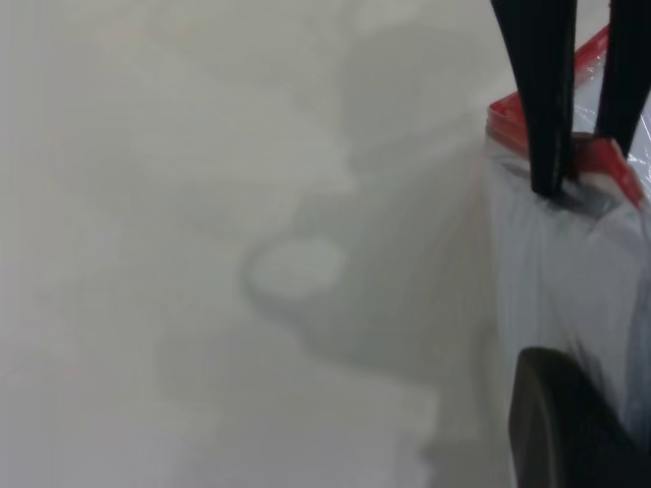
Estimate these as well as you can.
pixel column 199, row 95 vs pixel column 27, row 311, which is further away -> pixel column 199, row 95
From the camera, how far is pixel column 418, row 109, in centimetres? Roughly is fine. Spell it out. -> thirty-one centimetres
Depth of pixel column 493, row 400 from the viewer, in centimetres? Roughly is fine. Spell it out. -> twenty-four centimetres
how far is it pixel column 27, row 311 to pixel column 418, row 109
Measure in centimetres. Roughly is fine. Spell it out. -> twenty-one centimetres
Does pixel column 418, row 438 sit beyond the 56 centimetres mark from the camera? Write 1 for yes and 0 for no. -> 0
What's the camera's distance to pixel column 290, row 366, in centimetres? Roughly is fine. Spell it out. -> twenty-six centimetres
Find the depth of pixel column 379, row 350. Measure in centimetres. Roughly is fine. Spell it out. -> twenty-five centimetres
